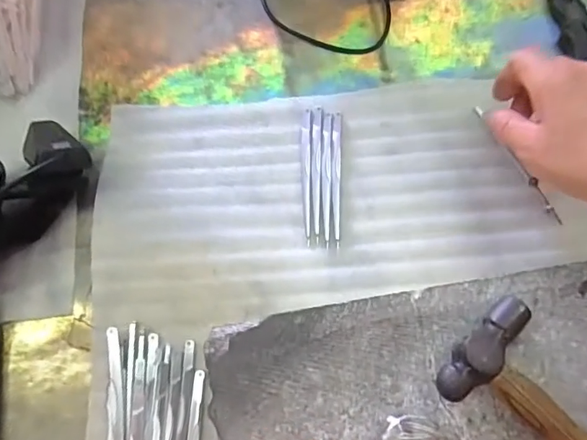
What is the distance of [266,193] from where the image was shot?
1.153 ft

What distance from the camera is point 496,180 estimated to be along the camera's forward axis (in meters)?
0.347

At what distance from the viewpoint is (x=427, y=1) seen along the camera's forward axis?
407 mm

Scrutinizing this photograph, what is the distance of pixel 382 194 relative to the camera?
1.145 ft

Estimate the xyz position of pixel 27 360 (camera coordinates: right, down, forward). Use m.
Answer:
(-0.178, 0.095, 0.319)

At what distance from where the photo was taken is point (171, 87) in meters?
0.385

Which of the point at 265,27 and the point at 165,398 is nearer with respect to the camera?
the point at 165,398

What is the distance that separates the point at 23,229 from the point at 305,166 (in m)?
0.209

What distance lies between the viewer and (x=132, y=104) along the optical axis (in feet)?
1.232

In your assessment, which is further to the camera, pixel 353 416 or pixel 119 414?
pixel 119 414

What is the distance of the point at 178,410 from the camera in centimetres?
30.1

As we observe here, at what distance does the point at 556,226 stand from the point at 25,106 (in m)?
0.419

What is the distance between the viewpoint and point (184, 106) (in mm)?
377

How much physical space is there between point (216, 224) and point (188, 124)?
88 mm

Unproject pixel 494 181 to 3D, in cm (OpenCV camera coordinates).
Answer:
(15.1, -2.9, 34.7)

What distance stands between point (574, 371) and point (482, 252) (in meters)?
0.101

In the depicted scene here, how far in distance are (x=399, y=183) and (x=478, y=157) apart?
65mm

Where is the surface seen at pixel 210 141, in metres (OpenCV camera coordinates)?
(-0.064, -0.061, 0.366)

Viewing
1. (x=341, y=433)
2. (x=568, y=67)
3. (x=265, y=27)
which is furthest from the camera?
(x=265, y=27)

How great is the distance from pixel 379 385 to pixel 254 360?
70 millimetres

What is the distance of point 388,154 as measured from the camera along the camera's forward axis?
14.13 inches

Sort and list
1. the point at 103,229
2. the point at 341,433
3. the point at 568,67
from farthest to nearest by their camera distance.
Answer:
the point at 103,229 → the point at 568,67 → the point at 341,433

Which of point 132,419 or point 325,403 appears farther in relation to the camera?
point 132,419
